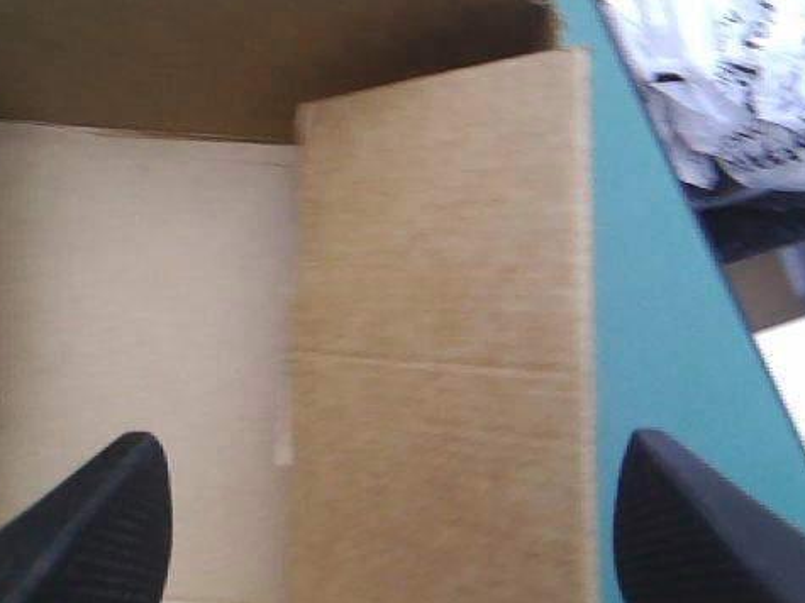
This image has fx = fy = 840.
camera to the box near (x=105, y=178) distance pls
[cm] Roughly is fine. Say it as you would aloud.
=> Thirty-one centimetres.
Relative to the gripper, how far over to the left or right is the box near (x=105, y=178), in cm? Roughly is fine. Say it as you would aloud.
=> Left ten centimetres.
